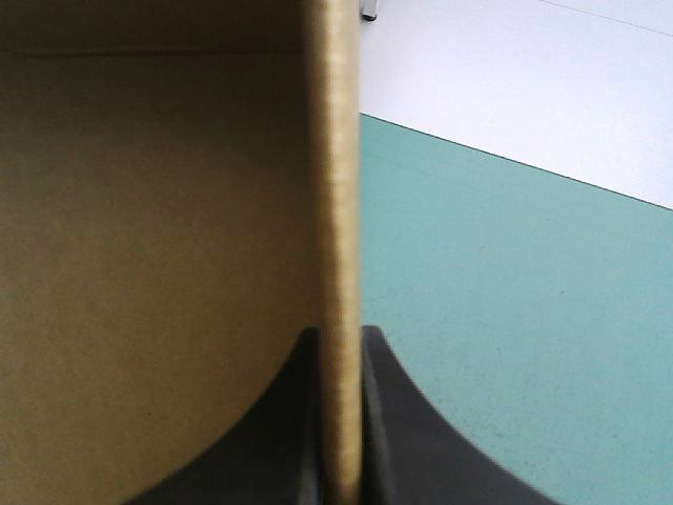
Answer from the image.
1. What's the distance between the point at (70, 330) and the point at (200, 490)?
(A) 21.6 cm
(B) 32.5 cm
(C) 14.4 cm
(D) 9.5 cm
(C) 14.4 cm
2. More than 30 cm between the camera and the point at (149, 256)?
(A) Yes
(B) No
(B) No
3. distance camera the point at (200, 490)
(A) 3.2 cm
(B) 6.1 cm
(B) 6.1 cm
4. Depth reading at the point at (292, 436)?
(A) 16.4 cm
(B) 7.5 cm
(B) 7.5 cm
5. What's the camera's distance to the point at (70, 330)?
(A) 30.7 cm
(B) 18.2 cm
(B) 18.2 cm
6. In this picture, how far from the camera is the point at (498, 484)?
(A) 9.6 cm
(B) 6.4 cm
(B) 6.4 cm
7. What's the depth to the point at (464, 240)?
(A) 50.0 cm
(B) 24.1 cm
(A) 50.0 cm
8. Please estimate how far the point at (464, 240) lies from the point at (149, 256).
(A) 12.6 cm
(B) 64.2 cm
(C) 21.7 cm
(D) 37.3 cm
(D) 37.3 cm
